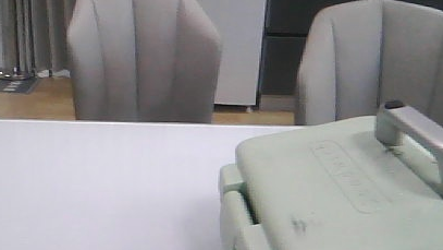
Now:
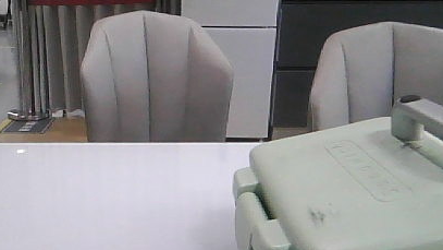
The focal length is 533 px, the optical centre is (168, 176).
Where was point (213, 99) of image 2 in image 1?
[202, 70]
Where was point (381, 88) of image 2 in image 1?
[369, 67]
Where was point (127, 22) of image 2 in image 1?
out of view
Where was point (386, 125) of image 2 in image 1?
[370, 125]
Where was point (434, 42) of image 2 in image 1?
[424, 21]
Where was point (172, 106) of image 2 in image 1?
[160, 75]
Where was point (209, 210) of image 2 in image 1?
[195, 199]
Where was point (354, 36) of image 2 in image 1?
[345, 13]
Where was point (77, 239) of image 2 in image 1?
[64, 228]
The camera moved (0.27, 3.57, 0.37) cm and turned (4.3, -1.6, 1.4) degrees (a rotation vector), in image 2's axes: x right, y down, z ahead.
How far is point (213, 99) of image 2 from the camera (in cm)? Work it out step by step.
In image 1: (202, 70)
Lens distortion: small
Without the rotation = (202, 70) rotated by (-4.3, 1.6, -1.4) degrees = (214, 110)
Disparity in y = 110 - 99 = 11 px
Pixels from centre = 110 - 176 = -66 px
Depth = (focal length × move down - pixels from centre × move ahead) / disparity = (533 × 3.57 - (-66) × 0.37) / 11 = (1902.81 - (-24.42)) / 11 = 1927.23 / 11 = 175.2 cm
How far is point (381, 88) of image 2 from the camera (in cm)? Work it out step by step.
In image 1: (369, 67)
Lens distortion: small
Without the rotation = (369, 67) rotated by (-4.3, 1.6, -1.4) degrees = (381, 102)
Disparity in y = 102 - 88 = 14 px
Pixels from centre = 102 - 176 = -74 px
Depth = (focal length × move down - pixels from centre × move ahead) / disparity = (533 × 3.57 - (-74) × 0.37) / 14 = (1902.81 - (-27.38)) / 14 = 1930.19 / 14 = 137.9 cm
